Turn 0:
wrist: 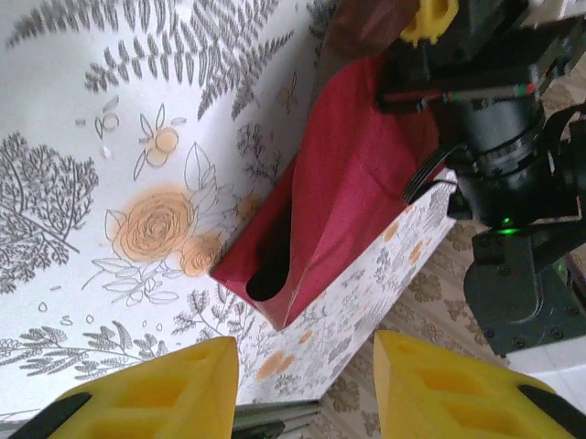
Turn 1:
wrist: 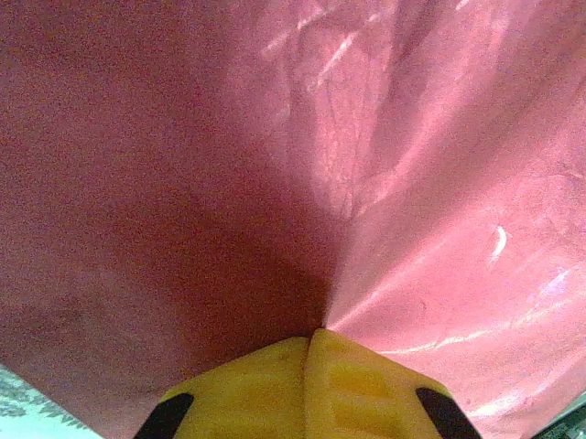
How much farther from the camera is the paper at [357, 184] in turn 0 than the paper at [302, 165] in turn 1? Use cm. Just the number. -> 18.2
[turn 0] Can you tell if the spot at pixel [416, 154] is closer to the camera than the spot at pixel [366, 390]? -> Yes.
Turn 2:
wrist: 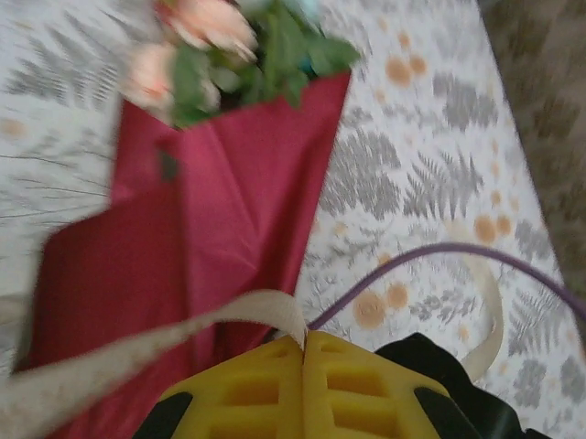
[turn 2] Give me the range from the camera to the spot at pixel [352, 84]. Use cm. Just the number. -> 42.5
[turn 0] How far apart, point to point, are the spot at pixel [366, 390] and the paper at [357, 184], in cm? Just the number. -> 61.0
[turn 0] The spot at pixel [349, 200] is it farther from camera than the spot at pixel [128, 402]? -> Yes.
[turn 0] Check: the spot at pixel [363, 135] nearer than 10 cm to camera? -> No.
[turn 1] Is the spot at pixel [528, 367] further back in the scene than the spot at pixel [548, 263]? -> Yes.
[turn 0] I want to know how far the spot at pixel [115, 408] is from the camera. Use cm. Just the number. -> 6.0
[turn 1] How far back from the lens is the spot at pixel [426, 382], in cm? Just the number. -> 6.5
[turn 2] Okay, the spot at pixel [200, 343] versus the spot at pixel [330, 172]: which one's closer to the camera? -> spot at pixel [200, 343]
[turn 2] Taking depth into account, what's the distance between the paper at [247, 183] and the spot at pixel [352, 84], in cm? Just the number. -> 21.2
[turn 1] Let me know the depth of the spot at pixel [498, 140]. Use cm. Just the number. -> 8.6
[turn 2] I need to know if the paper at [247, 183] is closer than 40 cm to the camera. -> Yes.
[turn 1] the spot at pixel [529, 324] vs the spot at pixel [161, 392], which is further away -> spot at pixel [529, 324]
